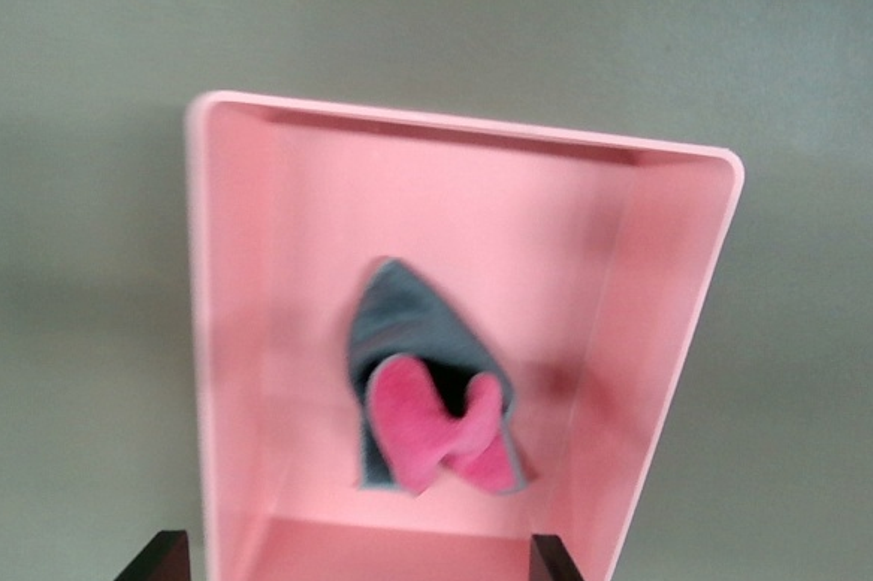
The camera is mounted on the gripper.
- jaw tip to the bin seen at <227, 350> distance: 18.7 cm
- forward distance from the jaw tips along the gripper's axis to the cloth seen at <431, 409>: 16.7 cm
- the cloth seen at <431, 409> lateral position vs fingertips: 2.8 cm to the right
